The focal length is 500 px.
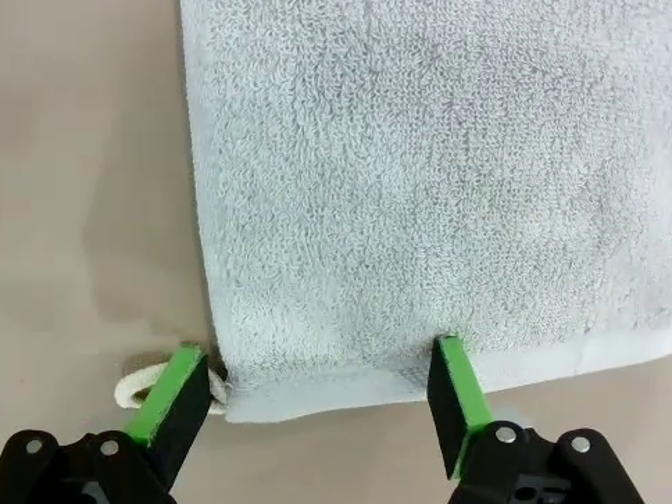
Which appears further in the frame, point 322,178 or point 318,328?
point 318,328

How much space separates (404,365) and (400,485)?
65mm

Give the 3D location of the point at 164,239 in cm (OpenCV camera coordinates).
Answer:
(-4.4, -0.3, 12.5)

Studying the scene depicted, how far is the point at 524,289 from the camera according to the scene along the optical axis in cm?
15.0

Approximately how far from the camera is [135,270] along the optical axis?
0.418ft

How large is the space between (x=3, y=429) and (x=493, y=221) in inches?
7.13

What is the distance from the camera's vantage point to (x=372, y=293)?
14.1 cm

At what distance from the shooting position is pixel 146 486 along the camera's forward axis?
8.1 cm

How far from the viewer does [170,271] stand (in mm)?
129

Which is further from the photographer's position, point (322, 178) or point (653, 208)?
point (653, 208)

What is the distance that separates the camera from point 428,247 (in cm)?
13.7

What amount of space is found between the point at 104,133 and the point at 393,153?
0.234 feet

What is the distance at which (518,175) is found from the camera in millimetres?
131

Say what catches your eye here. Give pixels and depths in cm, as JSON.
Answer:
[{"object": "towel", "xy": [451, 124], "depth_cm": 12.2}]

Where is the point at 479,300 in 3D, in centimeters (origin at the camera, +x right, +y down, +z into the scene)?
(4.4, 1.5, 14.8)

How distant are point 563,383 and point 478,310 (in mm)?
59

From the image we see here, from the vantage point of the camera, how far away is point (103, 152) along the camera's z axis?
11.2 cm

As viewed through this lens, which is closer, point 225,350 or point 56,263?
point 56,263
